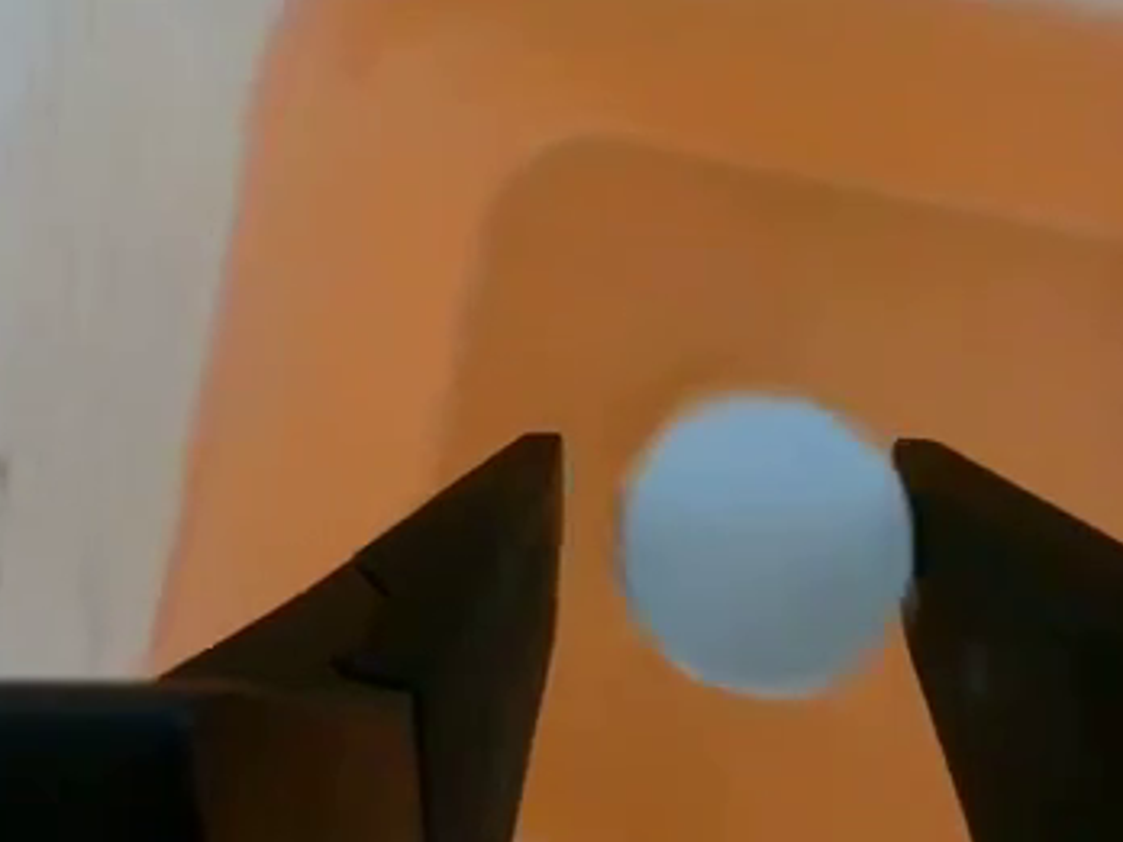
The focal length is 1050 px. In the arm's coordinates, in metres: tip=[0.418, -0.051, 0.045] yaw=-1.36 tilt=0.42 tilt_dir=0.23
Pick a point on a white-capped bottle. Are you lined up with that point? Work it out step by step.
White-capped bottle: at (763, 540)
Spot straight below the gripper: (731, 493)
Offset right in the image ≈ 0.001 m
Offset up in the image ≈ -0.002 m
Image right, in the arm's axes = (cos(yaw), sin(yaw)) = (cos(-1.36), sin(-1.36)) = (0.209, -0.978)
Image up, in the arm's axes = (-sin(yaw), cos(yaw)) = (0.978, 0.209)
Move = offset right × image right + offset up × image up = 0.001 × (0.209, -0.978) + (-0.002) × (0.978, 0.209) = (-0.002, -0.001) m
Target = tip + move = (0.418, -0.051) + (-0.002, -0.001) = (0.416, -0.052) m
Distance to move = √((-0.002)² + (-0.001)²) = 0.002 m
Lined up (within 0.02 m)? 0.002 < 0.02, so yes
